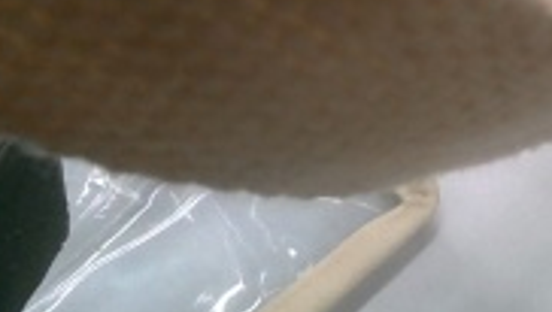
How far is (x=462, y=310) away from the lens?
0.523 ft

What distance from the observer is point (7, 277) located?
0.08 meters

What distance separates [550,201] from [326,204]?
66 millimetres

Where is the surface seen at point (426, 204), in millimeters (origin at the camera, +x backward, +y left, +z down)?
(-174, -39, 12)

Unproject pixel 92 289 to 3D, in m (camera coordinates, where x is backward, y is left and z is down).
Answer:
(-0.148, 0.039, 0.028)

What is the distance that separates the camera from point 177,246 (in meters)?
0.16

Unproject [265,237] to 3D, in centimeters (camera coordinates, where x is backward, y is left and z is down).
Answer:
(-16.0, 0.2, 1.9)

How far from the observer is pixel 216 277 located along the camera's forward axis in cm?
15.3

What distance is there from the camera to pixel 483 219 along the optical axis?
17.6cm

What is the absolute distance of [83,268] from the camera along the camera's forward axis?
15.1 centimetres

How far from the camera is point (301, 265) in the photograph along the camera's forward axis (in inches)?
6.16

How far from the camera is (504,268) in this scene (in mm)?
168

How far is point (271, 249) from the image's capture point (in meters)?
0.16

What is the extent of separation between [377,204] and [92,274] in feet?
0.23
